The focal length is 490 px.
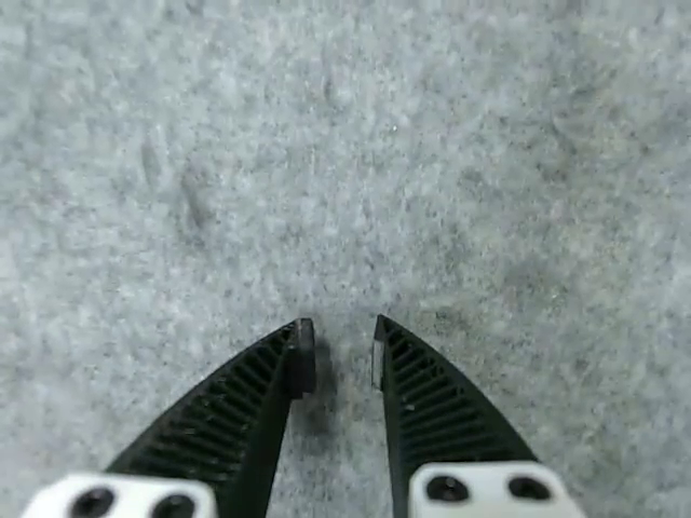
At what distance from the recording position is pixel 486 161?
134 mm

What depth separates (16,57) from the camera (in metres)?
0.134

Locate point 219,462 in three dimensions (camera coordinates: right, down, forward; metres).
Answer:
(-0.019, 0.036, 0.084)

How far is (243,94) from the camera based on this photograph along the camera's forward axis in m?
0.134

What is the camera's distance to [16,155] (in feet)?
0.434

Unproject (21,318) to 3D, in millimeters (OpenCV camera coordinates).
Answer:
(-82, 18, 130)

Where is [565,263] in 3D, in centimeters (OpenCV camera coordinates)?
(6.2, 0.3, 13.2)

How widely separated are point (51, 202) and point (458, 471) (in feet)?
0.392

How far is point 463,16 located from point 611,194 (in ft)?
0.208

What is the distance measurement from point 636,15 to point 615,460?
12.2 centimetres

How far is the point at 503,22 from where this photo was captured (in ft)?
0.448

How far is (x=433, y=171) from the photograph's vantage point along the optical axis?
13.4cm

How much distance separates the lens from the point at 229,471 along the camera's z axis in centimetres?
8.2

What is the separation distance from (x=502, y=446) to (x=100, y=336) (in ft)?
0.334

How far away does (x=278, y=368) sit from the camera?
0.350ft

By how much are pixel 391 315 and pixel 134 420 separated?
7.3 cm

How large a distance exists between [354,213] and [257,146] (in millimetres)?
32

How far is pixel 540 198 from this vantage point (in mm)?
133
